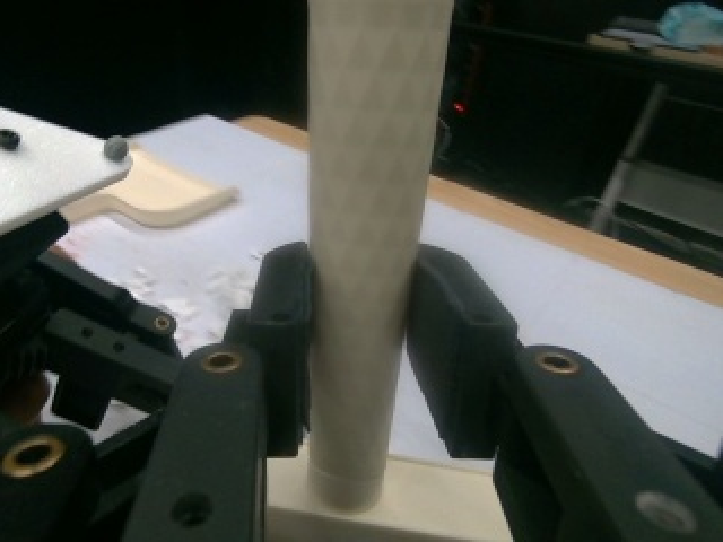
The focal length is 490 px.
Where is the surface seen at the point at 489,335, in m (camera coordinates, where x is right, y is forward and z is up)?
(0.020, 0.079, -0.010)

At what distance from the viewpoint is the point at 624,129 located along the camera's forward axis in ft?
5.152

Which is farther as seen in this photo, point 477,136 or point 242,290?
point 477,136

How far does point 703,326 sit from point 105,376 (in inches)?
16.90

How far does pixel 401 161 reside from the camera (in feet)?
0.279

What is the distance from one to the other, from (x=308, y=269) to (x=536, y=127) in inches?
74.32

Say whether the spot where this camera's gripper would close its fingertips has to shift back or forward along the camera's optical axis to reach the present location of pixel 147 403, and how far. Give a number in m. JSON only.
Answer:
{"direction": "forward", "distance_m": 0.056}

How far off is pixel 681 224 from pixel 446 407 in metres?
1.760

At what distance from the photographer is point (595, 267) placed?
1.501 feet

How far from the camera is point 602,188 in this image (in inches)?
65.86

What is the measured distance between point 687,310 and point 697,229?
1342mm

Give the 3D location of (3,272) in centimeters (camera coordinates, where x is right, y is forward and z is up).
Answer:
(-9.9, 12.7, 0.0)

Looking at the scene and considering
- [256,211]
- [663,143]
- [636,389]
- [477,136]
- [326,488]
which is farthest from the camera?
[477,136]

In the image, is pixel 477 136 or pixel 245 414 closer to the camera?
pixel 245 414

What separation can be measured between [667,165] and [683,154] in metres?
0.047

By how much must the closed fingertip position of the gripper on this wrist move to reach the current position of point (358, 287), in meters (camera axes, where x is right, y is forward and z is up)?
(0.000, -0.018, 0.005)

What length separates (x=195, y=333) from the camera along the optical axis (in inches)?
12.92

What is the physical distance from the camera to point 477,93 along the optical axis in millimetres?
1938

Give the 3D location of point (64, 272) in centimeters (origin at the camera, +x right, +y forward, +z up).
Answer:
(-11.1, 17.3, 0.0)

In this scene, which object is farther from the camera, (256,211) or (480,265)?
(256,211)

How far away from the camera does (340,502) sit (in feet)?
0.442

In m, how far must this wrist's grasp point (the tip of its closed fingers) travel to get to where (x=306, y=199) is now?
0.407

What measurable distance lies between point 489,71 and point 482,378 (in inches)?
78.89

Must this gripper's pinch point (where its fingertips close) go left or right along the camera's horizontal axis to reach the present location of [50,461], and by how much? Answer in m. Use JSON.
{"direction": "left", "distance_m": 0.037}

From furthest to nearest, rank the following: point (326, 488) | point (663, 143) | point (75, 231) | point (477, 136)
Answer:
1. point (477, 136)
2. point (663, 143)
3. point (75, 231)
4. point (326, 488)

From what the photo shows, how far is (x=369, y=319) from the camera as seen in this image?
98 mm

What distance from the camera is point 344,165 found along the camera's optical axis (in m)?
0.085
